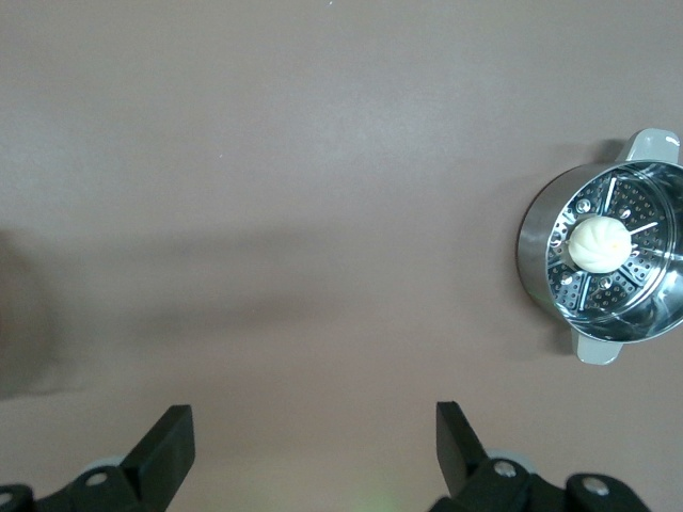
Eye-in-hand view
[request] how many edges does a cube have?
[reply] 12 edges
[request] What's the distance to the steel steamer pot at <539, 256> from the camera position? Answer in mm.
[reply] 533
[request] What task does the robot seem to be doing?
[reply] Probably putting food in or taking it out of a pot
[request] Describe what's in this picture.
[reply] A shiny metal pot with light-coloured handles and a round white item inside sits on a plain beige-grey surface, with two black gripper fingers at the bottom edge.
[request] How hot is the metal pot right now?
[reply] Can't tell its temperature from a photo.
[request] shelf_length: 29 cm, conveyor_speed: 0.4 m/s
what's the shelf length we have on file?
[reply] 29 cm
